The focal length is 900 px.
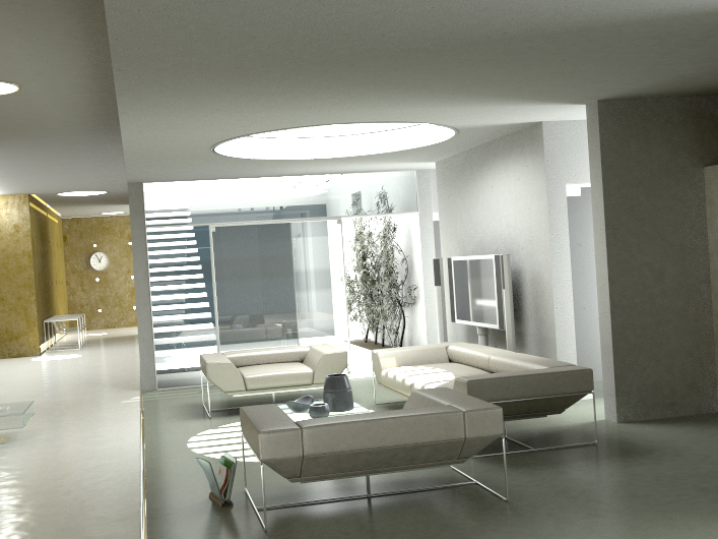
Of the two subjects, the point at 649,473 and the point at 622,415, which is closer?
the point at 649,473

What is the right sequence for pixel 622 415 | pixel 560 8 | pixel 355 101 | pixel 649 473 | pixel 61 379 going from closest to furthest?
pixel 560 8
pixel 649 473
pixel 355 101
pixel 622 415
pixel 61 379

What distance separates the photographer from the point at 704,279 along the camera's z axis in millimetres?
7838

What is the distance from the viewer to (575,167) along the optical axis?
28.5ft

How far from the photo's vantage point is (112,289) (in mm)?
26044

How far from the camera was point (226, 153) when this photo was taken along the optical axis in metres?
9.44

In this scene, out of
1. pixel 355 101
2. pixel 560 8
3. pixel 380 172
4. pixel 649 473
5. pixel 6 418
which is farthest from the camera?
pixel 380 172

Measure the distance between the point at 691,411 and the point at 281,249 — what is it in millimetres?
5887

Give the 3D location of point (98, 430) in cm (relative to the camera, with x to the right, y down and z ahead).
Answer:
(-258, 159, 877)

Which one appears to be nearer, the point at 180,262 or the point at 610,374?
the point at 610,374

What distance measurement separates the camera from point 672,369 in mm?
7755

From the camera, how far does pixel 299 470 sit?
17.1 feet

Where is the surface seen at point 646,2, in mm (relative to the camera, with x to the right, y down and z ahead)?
(1445, -1343, 4616)

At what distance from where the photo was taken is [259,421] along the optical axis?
5383 millimetres

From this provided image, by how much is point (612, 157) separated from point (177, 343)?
250 inches

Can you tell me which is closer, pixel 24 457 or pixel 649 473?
pixel 649 473

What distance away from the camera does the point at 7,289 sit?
58.7ft

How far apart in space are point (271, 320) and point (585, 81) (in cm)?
629

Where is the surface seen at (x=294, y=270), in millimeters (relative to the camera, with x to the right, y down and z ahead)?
(-872, 7, 12023)

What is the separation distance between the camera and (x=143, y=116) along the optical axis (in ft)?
22.3

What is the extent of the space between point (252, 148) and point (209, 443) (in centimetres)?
352

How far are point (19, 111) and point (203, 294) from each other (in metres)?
3.50

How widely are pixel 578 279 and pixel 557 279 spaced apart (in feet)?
1.15
